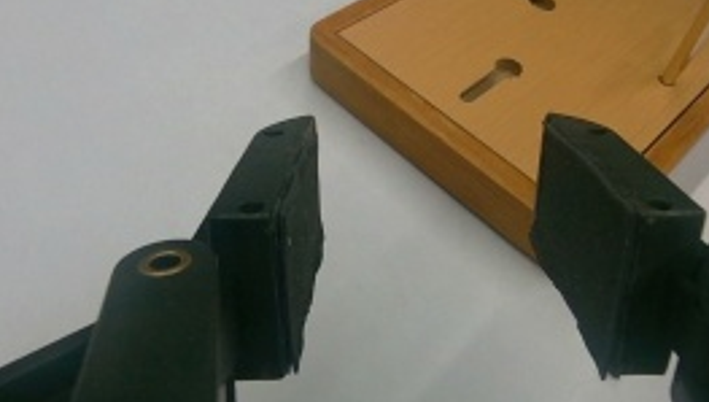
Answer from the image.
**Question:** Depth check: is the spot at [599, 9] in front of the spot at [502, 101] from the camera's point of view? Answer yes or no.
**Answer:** No.

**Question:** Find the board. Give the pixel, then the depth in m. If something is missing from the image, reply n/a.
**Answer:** [575, 39], 0.212 m

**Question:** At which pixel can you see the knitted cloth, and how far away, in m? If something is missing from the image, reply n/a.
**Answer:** n/a

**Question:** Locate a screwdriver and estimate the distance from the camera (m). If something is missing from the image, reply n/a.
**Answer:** n/a

